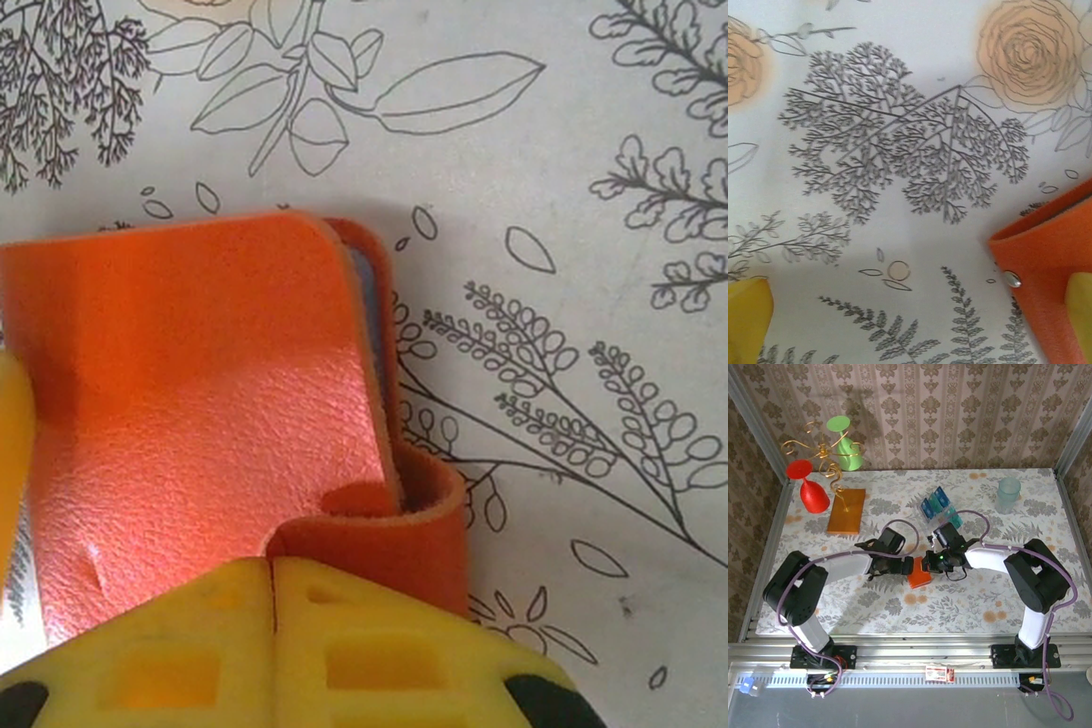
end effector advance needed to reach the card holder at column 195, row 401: 0.7 in
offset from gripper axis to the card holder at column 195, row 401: 0.4 in left, then 0.7 in up
